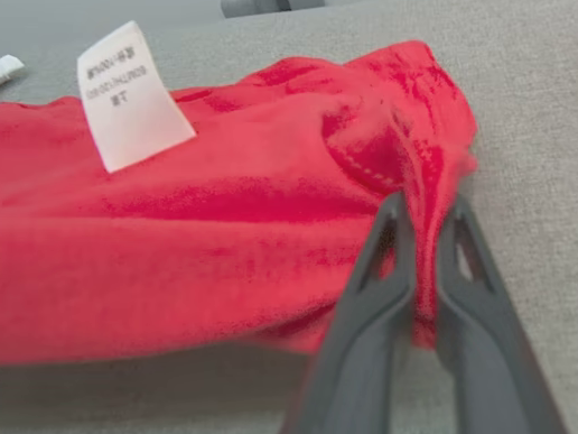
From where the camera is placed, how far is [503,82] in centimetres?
23.5

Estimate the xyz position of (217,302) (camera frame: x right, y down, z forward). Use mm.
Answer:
(-15, 19, 137)

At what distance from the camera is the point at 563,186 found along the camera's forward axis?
0.611 ft

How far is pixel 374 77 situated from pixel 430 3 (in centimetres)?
15.7

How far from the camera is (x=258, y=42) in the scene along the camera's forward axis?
1.076 feet

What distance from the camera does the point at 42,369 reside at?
0.205 meters

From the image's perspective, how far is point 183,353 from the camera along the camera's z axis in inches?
7.55

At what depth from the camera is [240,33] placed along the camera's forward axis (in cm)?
34.5

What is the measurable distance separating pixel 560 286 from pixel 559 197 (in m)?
0.038

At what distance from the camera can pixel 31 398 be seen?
20.0 centimetres

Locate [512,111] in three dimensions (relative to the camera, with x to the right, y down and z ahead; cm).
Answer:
(9.4, -4.6, 22.0)

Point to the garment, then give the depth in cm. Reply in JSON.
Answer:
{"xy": [50, 252], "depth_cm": 14.4}

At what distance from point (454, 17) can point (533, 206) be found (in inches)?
6.04

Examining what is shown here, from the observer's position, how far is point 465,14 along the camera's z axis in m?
0.293
